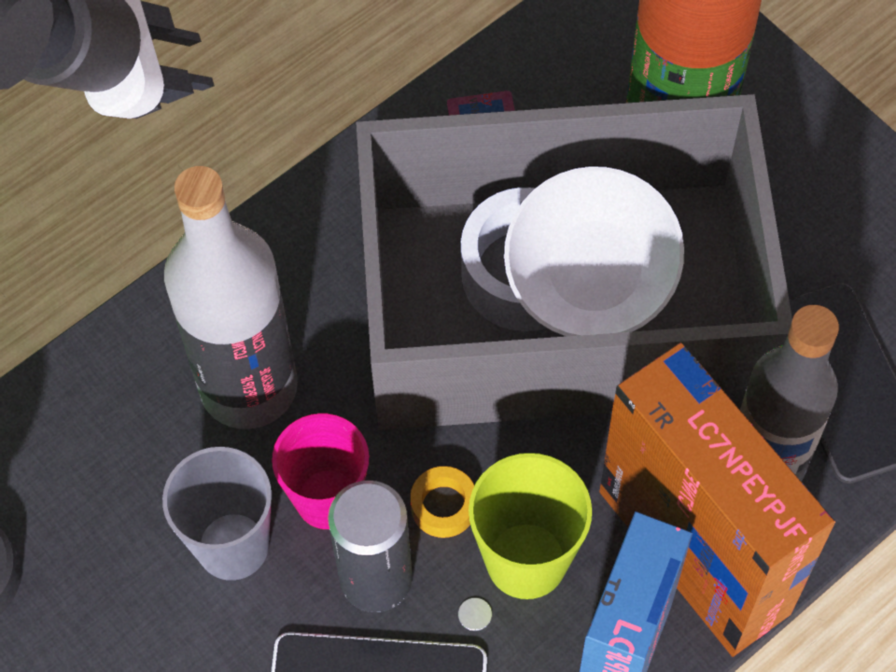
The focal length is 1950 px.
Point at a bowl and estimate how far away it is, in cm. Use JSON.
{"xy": [594, 252], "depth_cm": 147.2}
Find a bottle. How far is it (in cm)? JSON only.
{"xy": [229, 309], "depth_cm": 130.8}
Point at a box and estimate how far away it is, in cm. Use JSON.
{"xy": [713, 497], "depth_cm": 124.4}
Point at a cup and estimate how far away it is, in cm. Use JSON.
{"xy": [318, 463], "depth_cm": 145.0}
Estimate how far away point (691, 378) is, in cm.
128.1
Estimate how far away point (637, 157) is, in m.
1.515
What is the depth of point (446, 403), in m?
1.444
